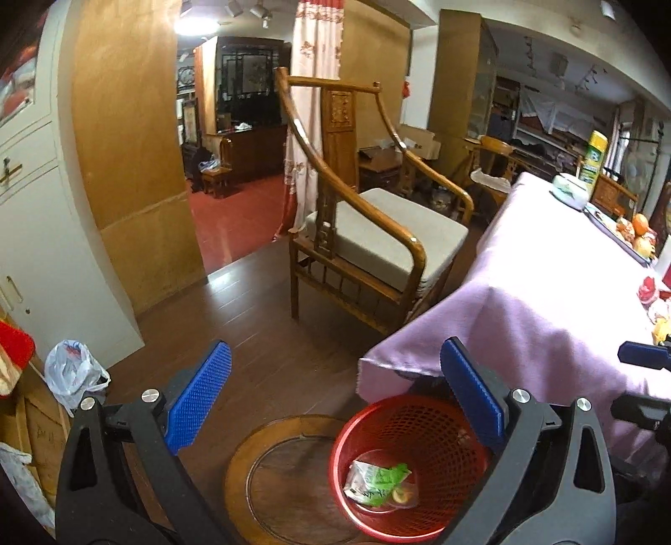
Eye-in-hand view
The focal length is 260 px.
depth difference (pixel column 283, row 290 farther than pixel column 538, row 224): 0.961 m
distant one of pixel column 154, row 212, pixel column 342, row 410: pixel column 154, row 212
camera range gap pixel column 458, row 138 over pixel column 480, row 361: 1.790 m
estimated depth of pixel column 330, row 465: 0.225 m
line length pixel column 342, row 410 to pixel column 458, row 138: 2.361 m
